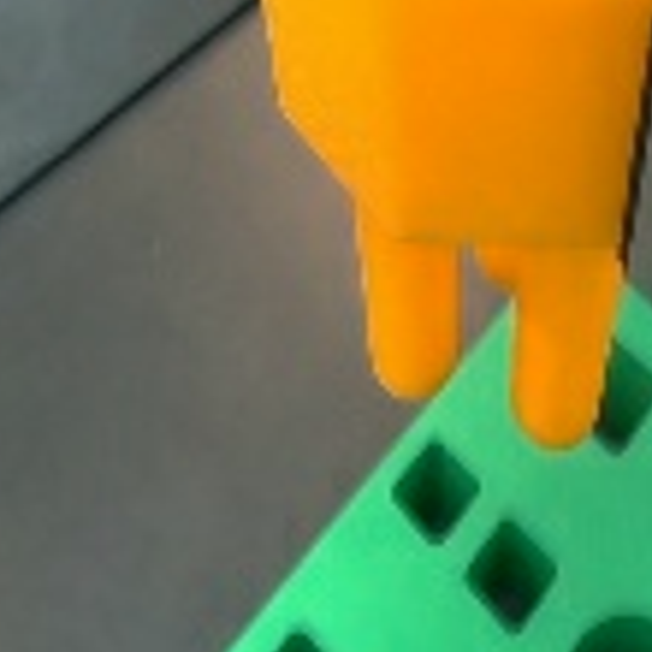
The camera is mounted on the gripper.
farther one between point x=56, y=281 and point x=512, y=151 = point x=56, y=281
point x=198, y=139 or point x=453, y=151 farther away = point x=198, y=139
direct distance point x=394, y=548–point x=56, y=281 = 9.2 in
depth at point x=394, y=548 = 14.0 in
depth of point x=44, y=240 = 20.2 in
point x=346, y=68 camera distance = 5.2 in
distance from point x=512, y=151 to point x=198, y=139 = 16.5 in
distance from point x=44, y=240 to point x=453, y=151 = 16.4 in
